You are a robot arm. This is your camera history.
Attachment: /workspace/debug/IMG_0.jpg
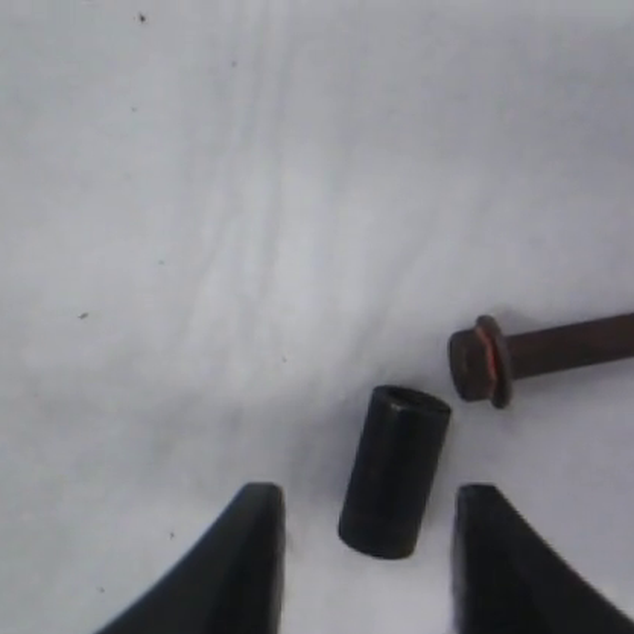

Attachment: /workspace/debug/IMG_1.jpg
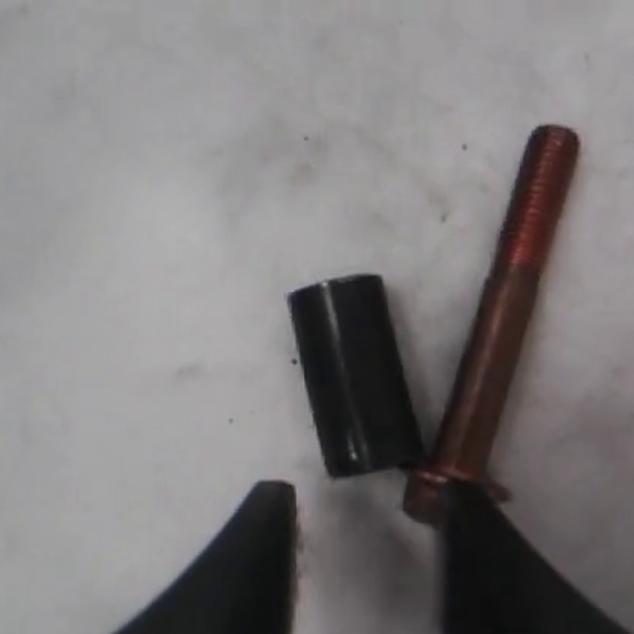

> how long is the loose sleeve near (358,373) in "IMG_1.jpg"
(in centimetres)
3.3 cm.
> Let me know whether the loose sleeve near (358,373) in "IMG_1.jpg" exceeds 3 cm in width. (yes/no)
No.
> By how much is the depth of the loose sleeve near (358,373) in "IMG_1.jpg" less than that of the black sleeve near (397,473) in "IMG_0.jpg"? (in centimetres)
3.5 cm.
